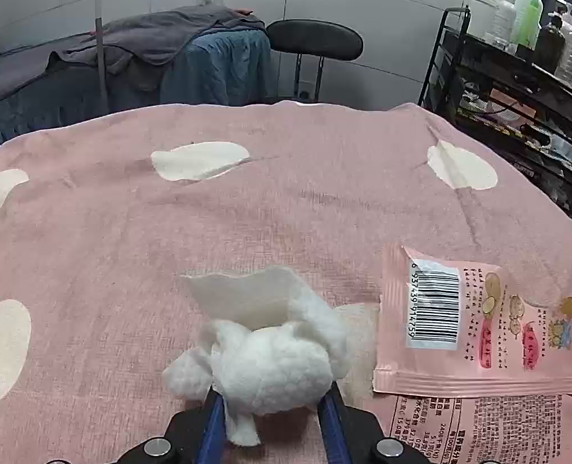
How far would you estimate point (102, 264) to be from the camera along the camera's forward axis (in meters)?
0.171

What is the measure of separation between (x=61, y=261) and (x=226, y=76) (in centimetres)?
78.7

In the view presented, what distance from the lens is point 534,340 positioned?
0.413ft

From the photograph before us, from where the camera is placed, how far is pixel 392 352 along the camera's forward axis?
5.02 inches

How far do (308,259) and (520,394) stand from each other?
12.2 cm

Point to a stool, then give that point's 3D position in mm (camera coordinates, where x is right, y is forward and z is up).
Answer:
(313, 42), at (93, 1035, 642)

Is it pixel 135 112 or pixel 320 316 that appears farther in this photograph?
pixel 135 112

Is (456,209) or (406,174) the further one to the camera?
(406,174)

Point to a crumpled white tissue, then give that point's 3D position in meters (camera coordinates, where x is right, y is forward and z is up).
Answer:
(274, 357), at (-0.003, 0.102, -0.039)

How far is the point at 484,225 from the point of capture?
201 mm

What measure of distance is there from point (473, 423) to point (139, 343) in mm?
147

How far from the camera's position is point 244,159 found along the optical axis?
0.788 ft

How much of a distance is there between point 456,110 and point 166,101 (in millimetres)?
608

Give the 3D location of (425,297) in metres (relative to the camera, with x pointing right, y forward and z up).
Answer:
(0.056, 0.130, -0.024)

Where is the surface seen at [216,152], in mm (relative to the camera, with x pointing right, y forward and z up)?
(-50, 248, 59)

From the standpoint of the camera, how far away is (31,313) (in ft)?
0.481

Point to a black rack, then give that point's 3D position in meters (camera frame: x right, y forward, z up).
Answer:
(528, 103), at (0.528, 0.592, 0.312)

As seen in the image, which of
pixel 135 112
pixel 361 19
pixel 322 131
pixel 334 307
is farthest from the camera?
pixel 361 19

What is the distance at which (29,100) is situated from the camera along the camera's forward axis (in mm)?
725

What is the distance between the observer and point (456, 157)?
25.6 cm
